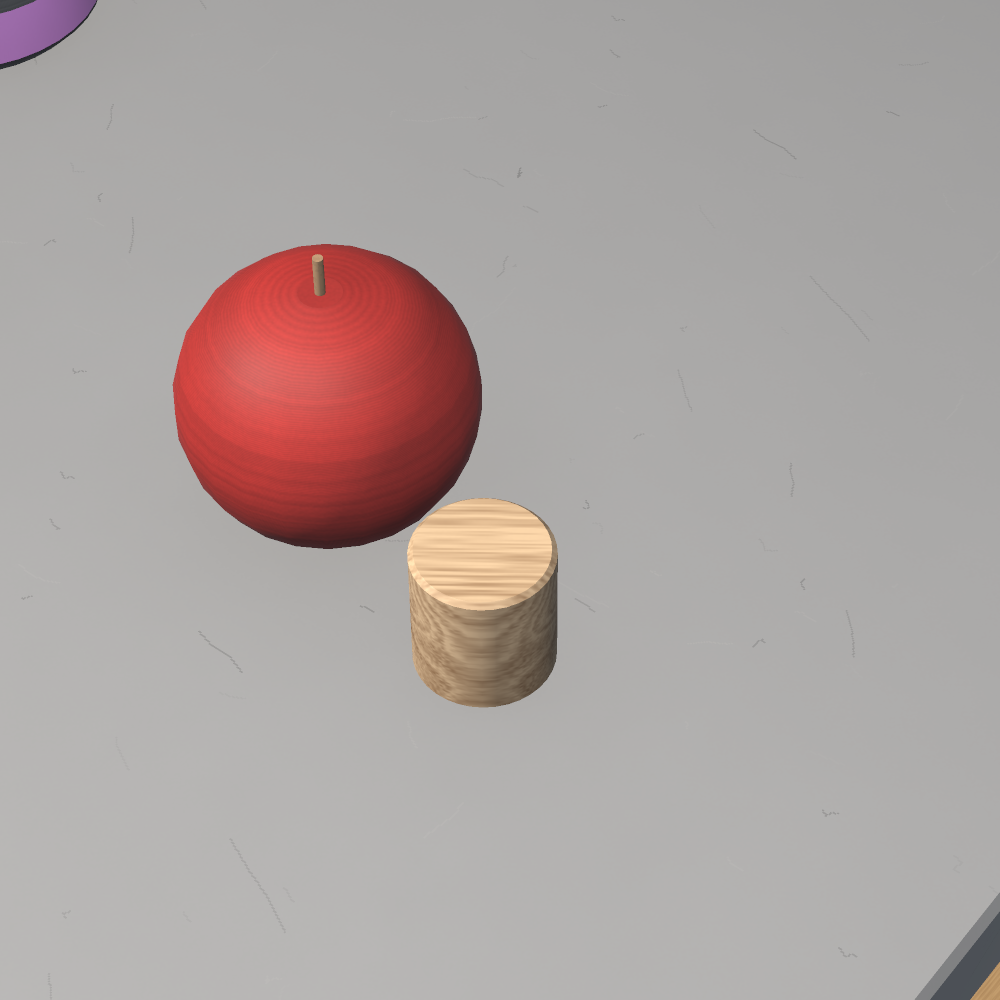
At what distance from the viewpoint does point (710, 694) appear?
63.0 centimetres

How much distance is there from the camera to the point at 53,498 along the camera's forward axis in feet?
2.208

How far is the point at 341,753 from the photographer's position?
0.620 m

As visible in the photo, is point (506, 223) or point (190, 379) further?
point (506, 223)

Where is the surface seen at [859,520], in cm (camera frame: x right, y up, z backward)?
(8.5, -0.5, -66.5)

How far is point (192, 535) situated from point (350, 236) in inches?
4.31

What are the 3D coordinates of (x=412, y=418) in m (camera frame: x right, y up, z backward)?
(-0.019, 0.018, -0.621)

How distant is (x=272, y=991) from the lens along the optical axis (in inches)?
22.78

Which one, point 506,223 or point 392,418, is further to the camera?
point 506,223

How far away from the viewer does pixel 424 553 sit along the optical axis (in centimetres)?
61.2

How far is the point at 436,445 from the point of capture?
628 mm

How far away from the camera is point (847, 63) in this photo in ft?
2.564

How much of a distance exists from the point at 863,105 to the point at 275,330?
0.222m

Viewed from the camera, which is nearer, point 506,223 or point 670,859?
point 670,859

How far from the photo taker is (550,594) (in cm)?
61.3

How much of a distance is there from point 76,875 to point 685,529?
0.165 m

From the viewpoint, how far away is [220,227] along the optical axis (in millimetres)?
738

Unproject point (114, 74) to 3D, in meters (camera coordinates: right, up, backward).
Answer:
(-0.106, 0.117, -0.781)

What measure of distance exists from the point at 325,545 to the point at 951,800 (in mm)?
150

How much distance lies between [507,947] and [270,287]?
155 mm

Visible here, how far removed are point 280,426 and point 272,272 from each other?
3.9 cm
